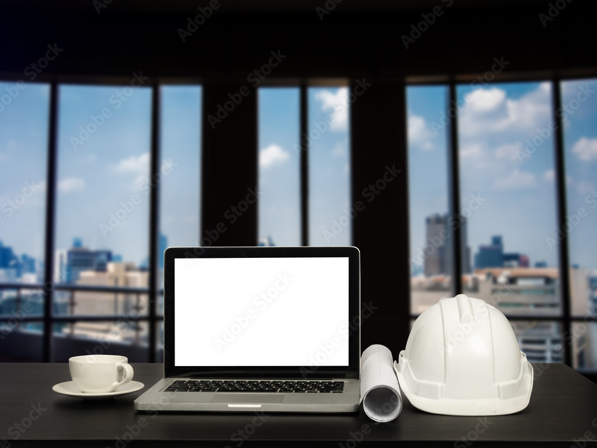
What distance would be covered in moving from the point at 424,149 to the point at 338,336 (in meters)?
3.29

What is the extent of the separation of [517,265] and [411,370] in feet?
11.1

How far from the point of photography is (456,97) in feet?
13.9

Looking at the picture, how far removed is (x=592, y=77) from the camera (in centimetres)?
412

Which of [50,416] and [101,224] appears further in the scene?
[101,224]

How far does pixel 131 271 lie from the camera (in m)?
4.18

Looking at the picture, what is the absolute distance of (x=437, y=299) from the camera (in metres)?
4.17

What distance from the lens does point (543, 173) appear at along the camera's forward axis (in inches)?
163

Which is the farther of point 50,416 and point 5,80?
point 5,80

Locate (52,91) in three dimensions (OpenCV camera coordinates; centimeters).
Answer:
(-201, -109, 419)

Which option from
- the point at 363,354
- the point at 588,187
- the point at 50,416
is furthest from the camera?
the point at 588,187

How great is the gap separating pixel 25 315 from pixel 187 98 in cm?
218

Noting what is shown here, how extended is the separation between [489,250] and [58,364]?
136 inches

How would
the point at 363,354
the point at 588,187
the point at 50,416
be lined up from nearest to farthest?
the point at 50,416 < the point at 363,354 < the point at 588,187

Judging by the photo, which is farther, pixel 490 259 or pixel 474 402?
pixel 490 259

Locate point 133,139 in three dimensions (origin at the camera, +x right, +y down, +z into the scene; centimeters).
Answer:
(-136, -70, 424)

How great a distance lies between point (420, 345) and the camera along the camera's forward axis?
104 cm

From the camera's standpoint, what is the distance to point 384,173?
13.5ft

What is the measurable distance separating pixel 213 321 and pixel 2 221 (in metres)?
3.63

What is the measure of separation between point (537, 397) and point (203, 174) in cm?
336

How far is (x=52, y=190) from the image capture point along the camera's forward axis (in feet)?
13.7

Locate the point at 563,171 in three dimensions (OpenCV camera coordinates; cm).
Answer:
(206, -41, 409)

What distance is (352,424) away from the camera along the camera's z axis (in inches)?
37.5
